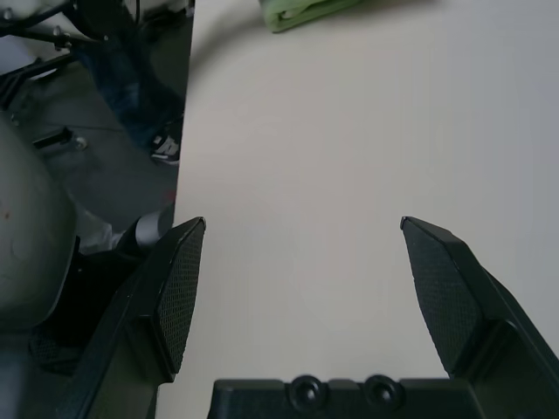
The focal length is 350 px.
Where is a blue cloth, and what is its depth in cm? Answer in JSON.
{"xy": [146, 106], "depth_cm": 128.6}
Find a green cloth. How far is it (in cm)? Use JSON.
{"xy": [284, 15], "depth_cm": 45.2}
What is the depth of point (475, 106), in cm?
30.1
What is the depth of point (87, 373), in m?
0.067
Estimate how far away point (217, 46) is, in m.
0.490
